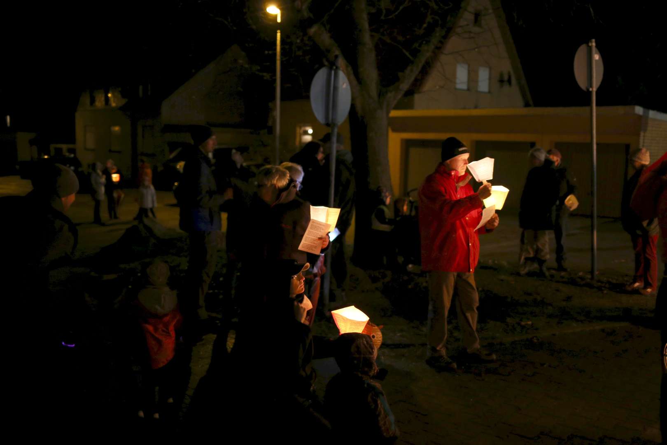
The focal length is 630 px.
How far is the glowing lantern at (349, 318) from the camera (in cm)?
425.8
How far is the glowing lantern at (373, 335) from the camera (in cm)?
434.8
